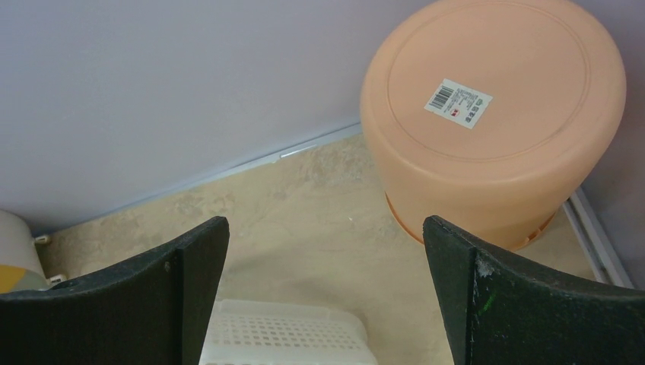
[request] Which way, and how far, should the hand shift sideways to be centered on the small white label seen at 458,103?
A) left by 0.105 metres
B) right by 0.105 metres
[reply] B
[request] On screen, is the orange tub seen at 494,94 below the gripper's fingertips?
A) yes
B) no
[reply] B
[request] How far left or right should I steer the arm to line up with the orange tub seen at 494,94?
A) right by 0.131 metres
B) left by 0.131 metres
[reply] A
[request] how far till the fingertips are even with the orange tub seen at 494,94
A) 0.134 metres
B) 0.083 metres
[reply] A
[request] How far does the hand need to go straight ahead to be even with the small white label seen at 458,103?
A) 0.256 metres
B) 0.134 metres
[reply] B
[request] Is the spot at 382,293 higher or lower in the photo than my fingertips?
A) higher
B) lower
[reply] B
